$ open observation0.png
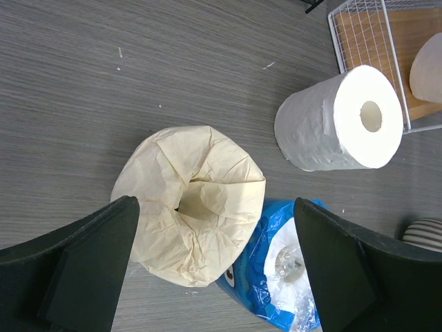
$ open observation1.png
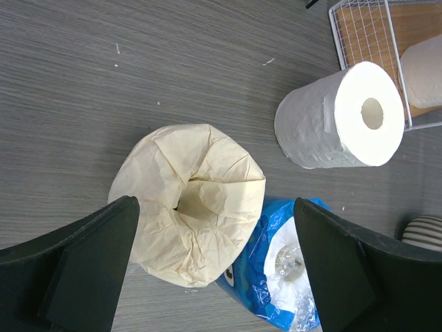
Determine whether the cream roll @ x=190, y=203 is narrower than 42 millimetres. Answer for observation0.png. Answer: nope
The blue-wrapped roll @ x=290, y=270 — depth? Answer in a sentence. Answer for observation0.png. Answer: The blue-wrapped roll @ x=290, y=270 is at a depth of 221 millimetres.
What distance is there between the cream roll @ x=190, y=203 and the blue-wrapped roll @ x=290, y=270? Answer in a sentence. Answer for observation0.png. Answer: The cream roll @ x=190, y=203 and the blue-wrapped roll @ x=290, y=270 sit about 99 millimetres from each other.
